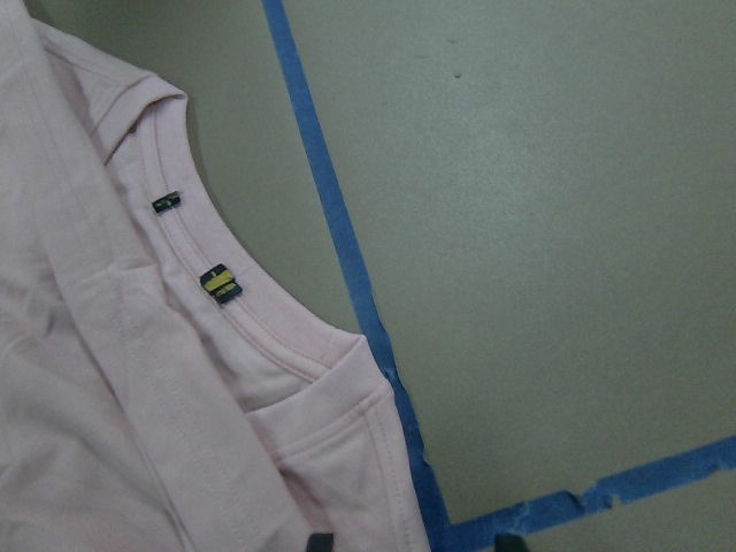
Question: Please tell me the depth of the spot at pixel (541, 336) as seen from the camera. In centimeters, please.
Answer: I'd estimate 20.5 centimeters.

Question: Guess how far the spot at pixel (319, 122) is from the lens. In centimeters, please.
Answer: Roughly 24.9 centimeters from the viewpoint.

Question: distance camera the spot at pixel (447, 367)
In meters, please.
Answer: 0.204 meters.

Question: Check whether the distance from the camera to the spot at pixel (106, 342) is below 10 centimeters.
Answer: no

